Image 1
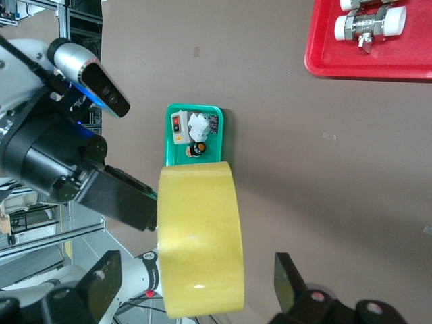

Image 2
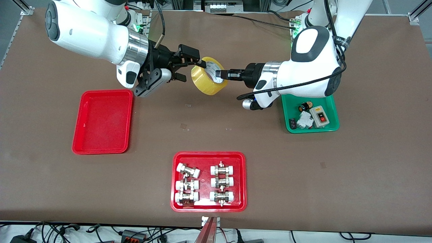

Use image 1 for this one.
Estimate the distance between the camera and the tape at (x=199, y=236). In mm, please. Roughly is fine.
146 mm
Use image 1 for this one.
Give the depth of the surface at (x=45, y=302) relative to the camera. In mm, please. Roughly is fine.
101 mm
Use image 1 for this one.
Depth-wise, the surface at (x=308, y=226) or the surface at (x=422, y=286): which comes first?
The surface at (x=422, y=286)
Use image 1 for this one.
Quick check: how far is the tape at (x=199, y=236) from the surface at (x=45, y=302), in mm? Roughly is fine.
74 mm
